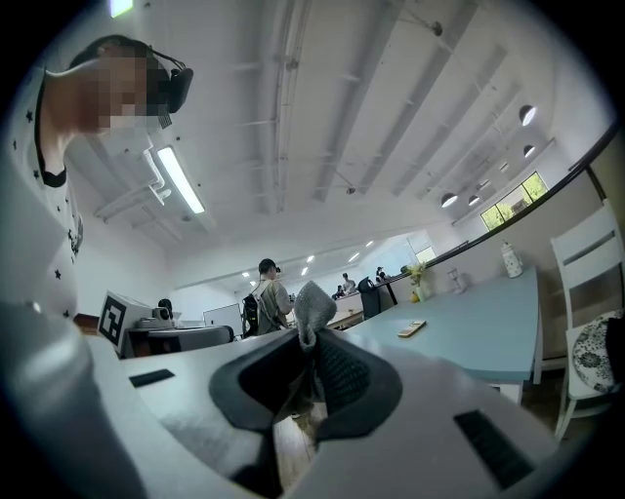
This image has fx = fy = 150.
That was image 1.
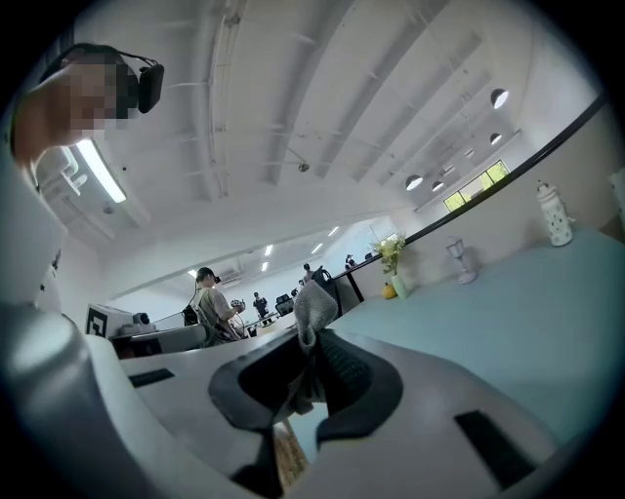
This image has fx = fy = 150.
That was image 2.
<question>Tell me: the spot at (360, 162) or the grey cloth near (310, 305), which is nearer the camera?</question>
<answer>The grey cloth near (310, 305).</answer>
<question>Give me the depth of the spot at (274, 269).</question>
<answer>18.2 feet.</answer>
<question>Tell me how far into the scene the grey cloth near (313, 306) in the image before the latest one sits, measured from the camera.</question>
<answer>0.3 feet.</answer>
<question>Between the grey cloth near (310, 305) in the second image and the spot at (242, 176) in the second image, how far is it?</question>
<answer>10.8 feet.</answer>
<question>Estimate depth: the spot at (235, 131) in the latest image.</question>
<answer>5.8 feet.</answer>
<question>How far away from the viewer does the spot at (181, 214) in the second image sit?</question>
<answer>7.2 feet.</answer>
